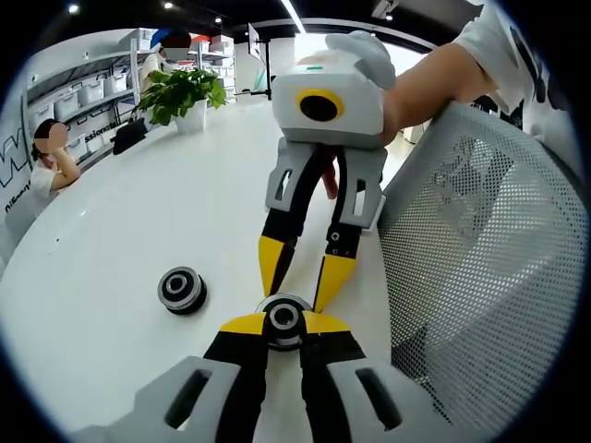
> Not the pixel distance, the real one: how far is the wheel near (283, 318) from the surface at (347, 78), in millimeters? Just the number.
152
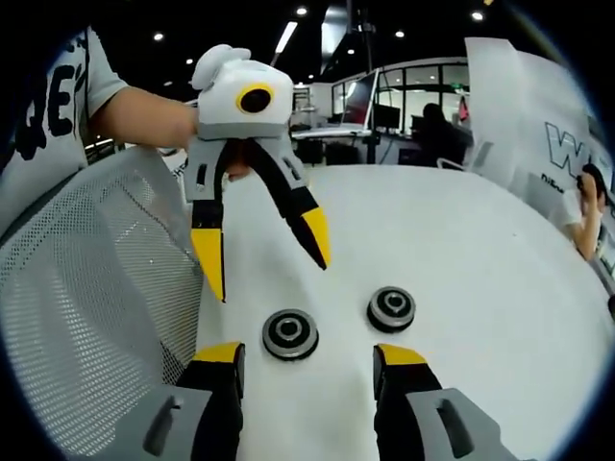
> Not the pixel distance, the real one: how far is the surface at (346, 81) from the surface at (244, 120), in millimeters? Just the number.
5259
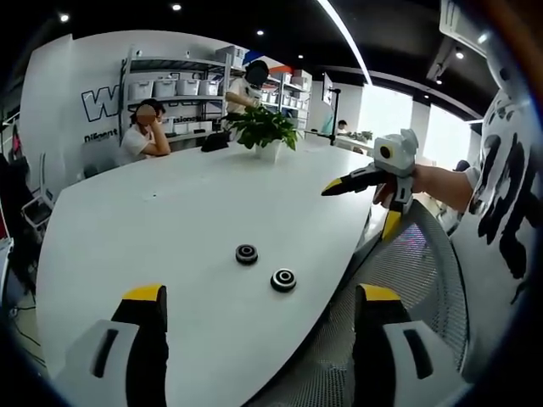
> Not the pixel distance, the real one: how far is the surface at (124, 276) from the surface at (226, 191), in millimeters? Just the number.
425
